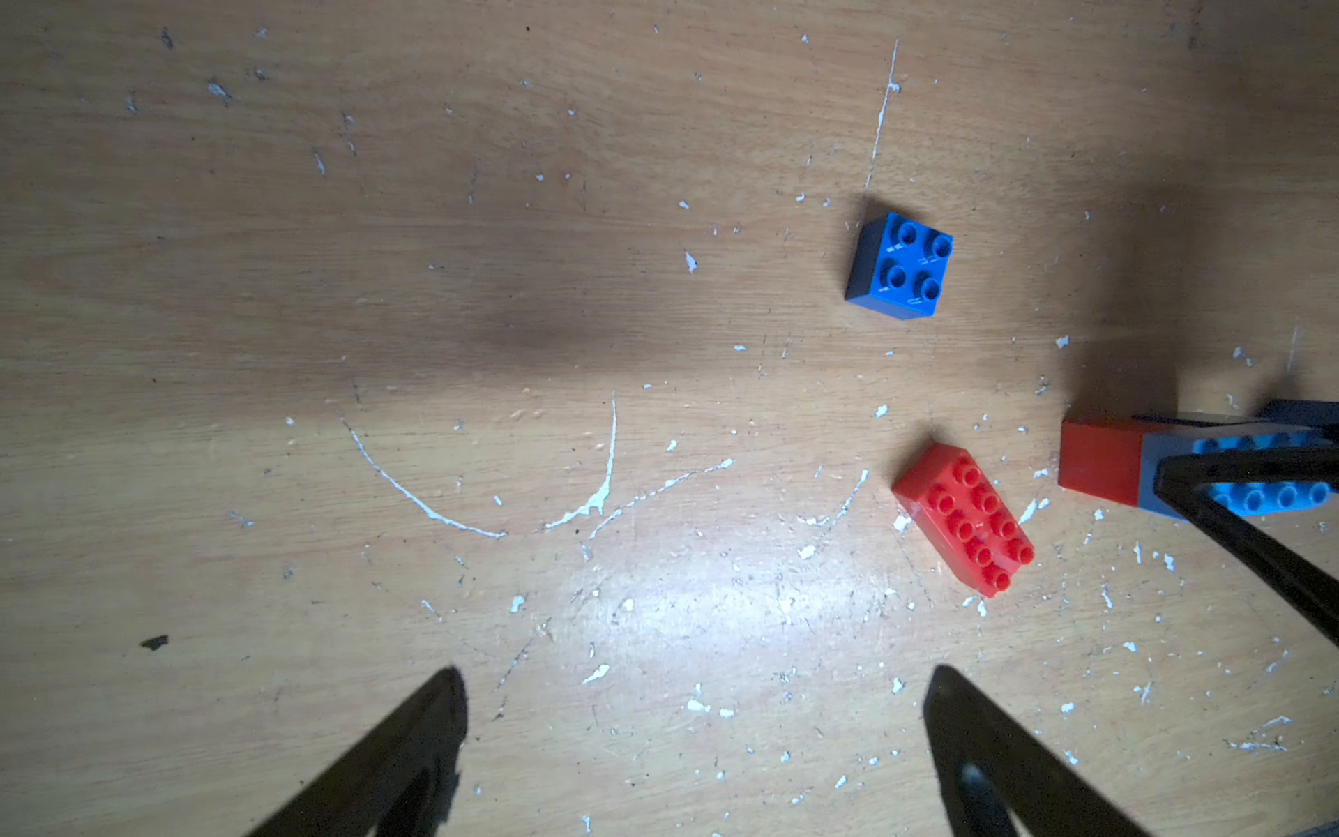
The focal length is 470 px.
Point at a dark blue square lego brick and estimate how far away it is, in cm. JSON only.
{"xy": [904, 251], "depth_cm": 19.1}
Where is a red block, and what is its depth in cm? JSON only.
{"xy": [946, 492], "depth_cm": 20.9}
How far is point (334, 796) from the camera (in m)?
0.064
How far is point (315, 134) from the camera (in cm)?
16.2
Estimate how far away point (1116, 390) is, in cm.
24.9
